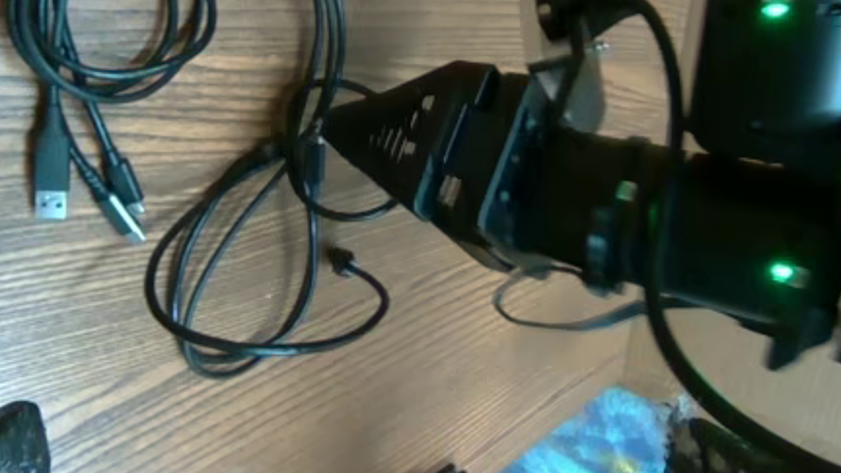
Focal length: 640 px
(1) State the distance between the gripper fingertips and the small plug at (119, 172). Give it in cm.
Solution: 23.4 centimetres
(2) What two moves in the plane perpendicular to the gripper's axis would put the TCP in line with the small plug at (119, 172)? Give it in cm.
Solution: 11.4 centimetres to the left, 3.7 centimetres down
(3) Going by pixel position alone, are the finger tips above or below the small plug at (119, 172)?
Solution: below
